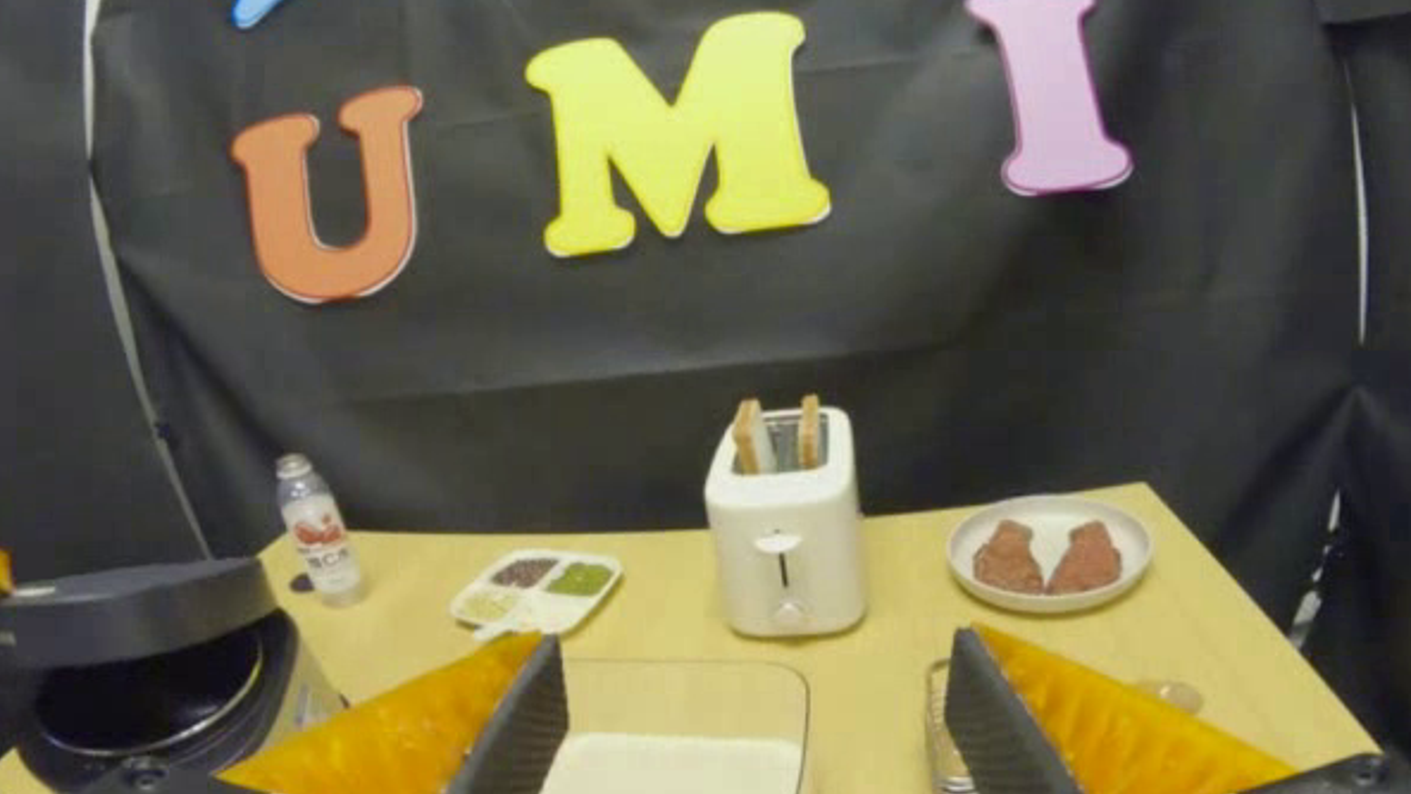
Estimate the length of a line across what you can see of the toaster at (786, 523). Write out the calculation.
True span ≈ 11.9 cm
Edges: (712, 530), (859, 518)
Span in the image = √((859 - 712)² + (530 - 518)²) = 147 px
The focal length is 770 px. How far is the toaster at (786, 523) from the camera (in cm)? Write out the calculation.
Distance = focal length × true span / span in the image = 770 × 11.9 / 147 = 62.3 cm
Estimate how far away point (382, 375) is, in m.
0.947
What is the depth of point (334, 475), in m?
0.955
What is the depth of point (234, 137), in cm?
84.9
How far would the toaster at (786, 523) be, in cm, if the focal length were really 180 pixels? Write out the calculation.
Distance = focal length × true span / span in the image = 180 × 11.9 / 147 = 14.6 cm
